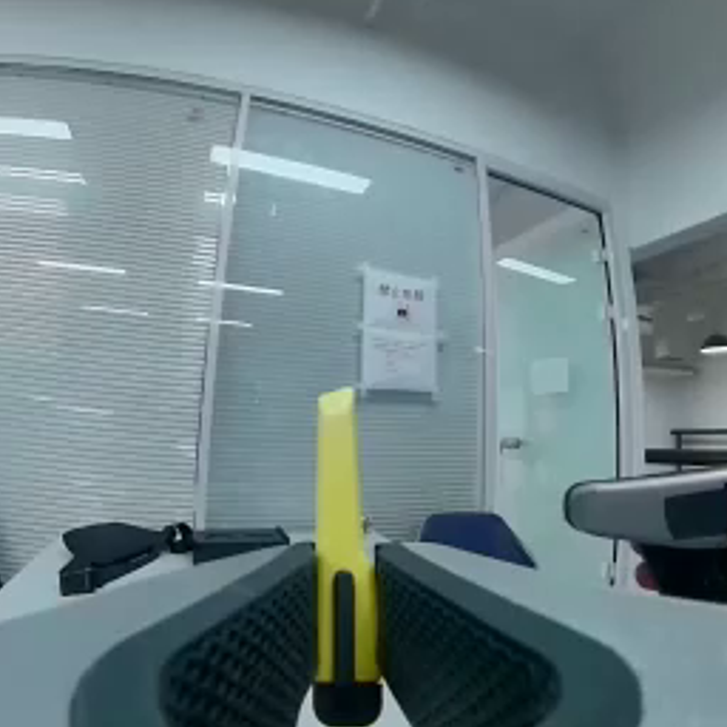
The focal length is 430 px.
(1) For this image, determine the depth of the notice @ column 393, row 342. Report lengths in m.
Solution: roughly 1.534 meters
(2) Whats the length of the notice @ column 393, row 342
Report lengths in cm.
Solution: roughly 44.6 centimeters
